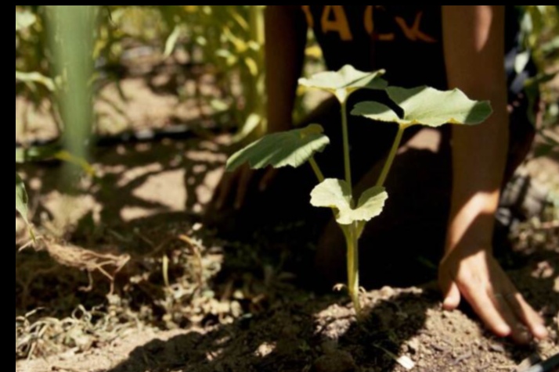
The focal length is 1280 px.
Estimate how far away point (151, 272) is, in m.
1.847
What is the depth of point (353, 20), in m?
1.957
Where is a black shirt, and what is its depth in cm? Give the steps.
Location: (393, 41)
Edge pixels: (308, 25), (515, 53)
Apparent size = √((515 - 308)² + (53 - 25)²) = 209 px
True size ≈ 31.8 cm
Distance from the camera = focal length × true size / apparent size = 1280 × 31.8 / 209 = 194.8 cm
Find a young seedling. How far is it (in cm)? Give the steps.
Location: (316, 141)
Edge pixels: (311, 192), (459, 91)
Apparent size = √((459 - 311)² + (192 - 91)²) = 179 px
True size ≈ 21.2 cm
Distance from the camera = focal length × true size / apparent size = 1280 × 21.2 / 179 = 151.6 cm
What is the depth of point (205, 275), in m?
1.872
